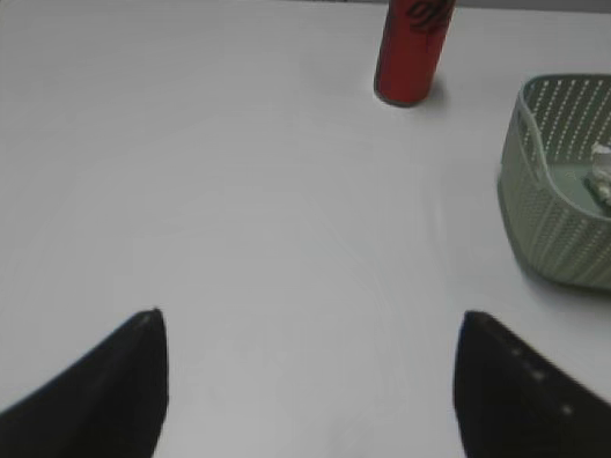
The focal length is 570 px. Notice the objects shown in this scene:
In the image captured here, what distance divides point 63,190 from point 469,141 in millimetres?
371

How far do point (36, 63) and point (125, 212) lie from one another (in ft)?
0.772

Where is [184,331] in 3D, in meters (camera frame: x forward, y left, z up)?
(0.396, 0.084, -0.071)

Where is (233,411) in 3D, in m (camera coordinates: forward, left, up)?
(0.363, 0.045, -0.114)

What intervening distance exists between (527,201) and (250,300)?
212 millimetres

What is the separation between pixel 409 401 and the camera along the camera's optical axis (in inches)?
14.78

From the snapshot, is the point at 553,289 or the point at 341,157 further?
the point at 341,157

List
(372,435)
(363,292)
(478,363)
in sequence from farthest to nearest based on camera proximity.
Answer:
(363,292)
(372,435)
(478,363)

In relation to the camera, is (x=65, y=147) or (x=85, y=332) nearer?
(x=85, y=332)

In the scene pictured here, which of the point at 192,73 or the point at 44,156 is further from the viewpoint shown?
the point at 192,73

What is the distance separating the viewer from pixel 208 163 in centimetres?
50.3

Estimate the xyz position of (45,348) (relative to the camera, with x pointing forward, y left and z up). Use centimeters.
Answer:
(38.1, 17.1, -7.9)

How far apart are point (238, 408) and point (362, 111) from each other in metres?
0.322

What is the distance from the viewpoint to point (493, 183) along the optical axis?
516 millimetres

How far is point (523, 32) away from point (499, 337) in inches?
26.50

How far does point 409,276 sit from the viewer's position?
17.47 inches

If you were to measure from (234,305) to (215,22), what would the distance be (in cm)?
38.5

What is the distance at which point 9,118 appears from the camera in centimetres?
52.2

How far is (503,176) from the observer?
18.02 inches

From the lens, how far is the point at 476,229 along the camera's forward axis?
0.478 meters

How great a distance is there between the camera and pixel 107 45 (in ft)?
1.996

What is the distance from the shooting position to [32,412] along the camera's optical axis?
3.16 inches

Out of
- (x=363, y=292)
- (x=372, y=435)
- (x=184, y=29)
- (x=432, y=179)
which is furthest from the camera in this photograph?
(x=184, y=29)
